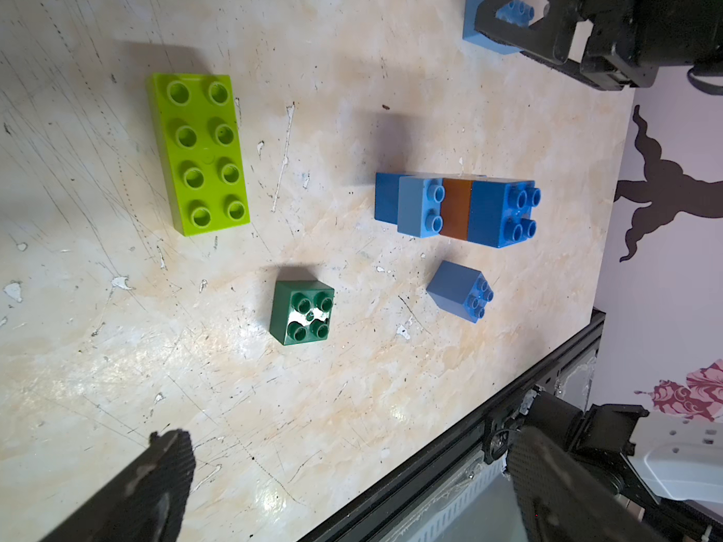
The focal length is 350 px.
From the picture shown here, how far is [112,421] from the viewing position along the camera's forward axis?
6.62 inches

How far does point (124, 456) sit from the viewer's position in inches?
6.92

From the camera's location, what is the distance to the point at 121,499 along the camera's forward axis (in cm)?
6.9

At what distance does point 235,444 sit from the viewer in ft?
0.718

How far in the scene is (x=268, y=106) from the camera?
182mm

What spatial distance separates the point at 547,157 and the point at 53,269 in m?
0.454

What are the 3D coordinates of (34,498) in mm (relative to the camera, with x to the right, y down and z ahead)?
(-148, 96, 155)

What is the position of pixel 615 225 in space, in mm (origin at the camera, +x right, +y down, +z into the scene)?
(476, -81, 673)

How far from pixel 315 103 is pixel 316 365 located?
16.2cm

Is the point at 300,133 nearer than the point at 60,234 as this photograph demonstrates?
No

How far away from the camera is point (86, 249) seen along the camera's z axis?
0.145m

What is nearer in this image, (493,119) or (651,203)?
(493,119)

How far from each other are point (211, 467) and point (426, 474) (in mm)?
252

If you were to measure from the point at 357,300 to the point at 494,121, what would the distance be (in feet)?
0.676

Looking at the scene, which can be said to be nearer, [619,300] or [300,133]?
[300,133]

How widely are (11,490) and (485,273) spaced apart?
1.213 ft

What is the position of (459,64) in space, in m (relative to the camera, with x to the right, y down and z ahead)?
(0.077, -0.154, 0.273)

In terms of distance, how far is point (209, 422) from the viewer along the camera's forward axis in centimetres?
20.3

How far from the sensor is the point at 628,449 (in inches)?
14.32

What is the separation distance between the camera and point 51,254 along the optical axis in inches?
5.41

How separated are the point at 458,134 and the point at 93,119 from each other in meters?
0.252

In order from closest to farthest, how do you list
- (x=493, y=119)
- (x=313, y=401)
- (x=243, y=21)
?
(x=243, y=21), (x=313, y=401), (x=493, y=119)

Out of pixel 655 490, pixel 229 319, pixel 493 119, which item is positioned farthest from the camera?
pixel 655 490
